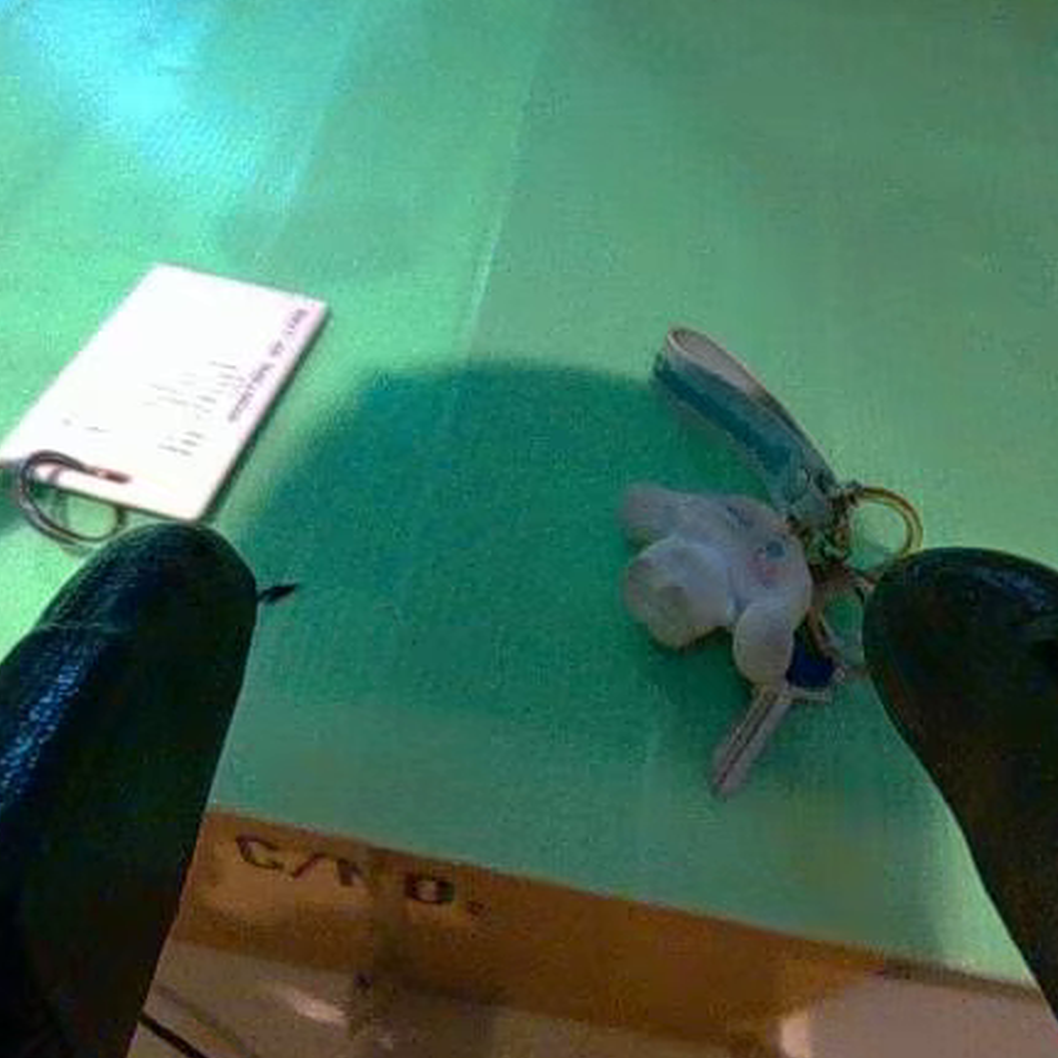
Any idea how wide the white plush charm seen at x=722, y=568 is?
4 centimeters
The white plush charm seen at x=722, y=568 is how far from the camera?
22 centimeters
